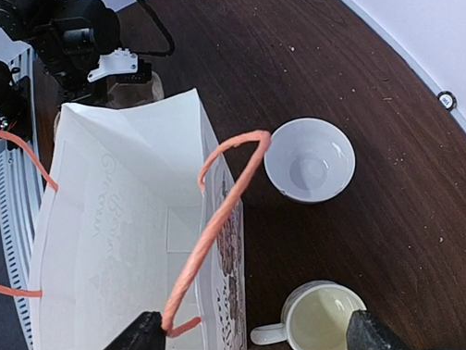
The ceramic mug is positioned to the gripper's right.
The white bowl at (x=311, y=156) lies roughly 0.373m from the fingertips.
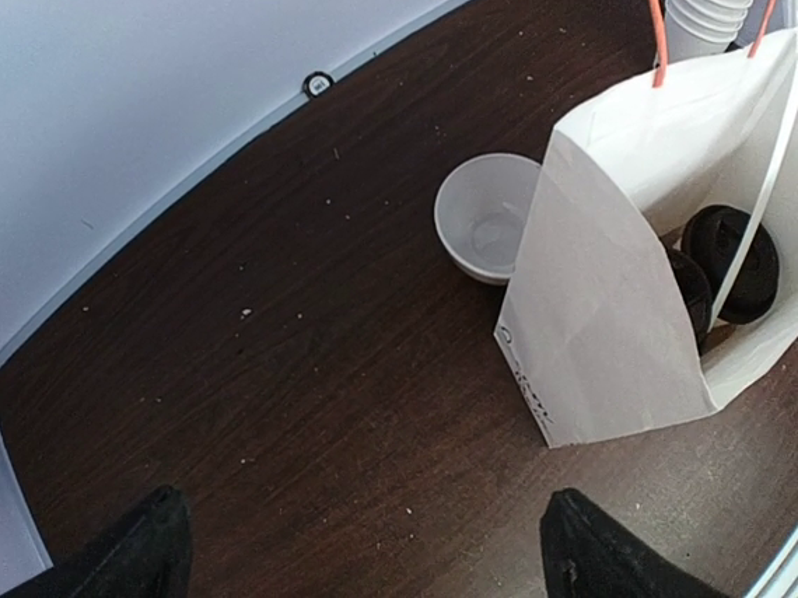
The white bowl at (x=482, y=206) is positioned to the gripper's right.
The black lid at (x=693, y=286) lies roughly 0.256m from the fingertips.
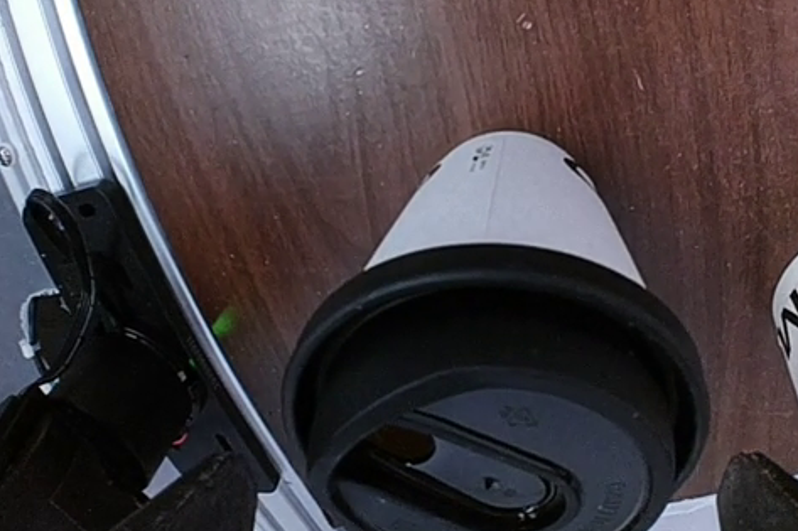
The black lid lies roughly 0.021m from the fingertips.
